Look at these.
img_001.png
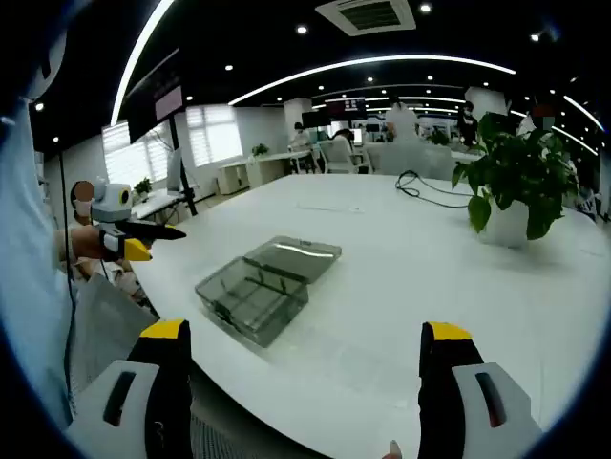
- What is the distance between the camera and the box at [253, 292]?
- 344 mm
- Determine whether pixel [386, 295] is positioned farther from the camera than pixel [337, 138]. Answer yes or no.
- no
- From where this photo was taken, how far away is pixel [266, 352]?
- 230 mm
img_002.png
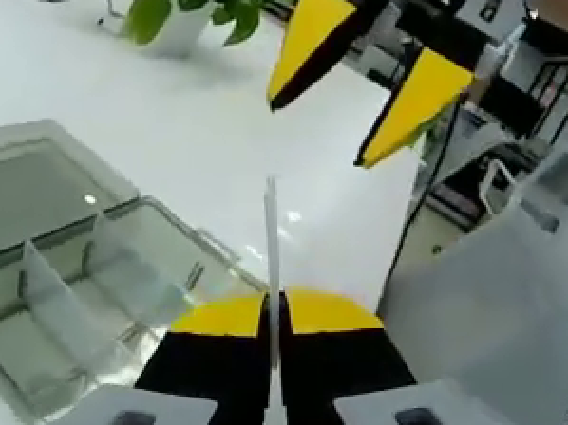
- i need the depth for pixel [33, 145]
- 262 mm
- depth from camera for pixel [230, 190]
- 419 mm
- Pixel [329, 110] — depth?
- 884 mm
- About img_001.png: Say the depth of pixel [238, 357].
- 224 mm
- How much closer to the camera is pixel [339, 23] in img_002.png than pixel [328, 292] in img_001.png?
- 197 mm
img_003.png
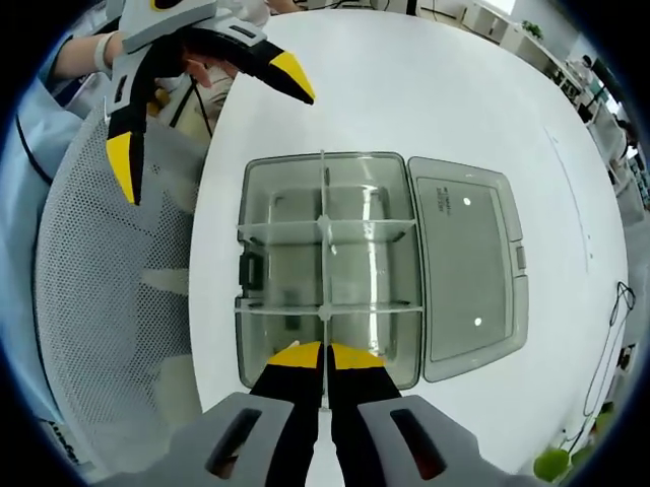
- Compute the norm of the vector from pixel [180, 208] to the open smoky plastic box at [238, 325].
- 166 mm
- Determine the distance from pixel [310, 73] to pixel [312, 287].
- 278 mm
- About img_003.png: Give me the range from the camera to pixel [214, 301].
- 171 mm
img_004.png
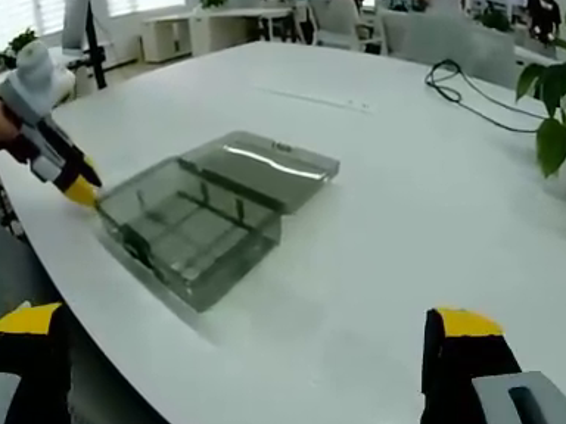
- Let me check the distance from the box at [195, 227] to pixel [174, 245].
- 32 mm
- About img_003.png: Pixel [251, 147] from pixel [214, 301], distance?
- 161 mm
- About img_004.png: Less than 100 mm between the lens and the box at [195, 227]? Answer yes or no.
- no
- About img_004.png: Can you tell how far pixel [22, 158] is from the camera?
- 242 mm
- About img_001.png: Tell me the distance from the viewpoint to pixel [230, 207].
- 877 mm
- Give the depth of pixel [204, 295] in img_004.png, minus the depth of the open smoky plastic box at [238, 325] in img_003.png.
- 110 mm
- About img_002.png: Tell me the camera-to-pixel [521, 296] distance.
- 274 mm
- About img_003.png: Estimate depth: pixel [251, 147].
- 201 mm
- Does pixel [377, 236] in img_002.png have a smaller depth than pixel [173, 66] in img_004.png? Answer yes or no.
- yes
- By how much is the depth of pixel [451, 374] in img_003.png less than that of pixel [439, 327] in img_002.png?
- 207 mm
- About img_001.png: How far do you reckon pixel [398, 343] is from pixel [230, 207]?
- 853 mm
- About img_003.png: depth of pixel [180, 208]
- 200 mm
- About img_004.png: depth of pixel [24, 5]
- 2460 mm
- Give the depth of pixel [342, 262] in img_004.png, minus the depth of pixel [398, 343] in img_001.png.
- 76 mm
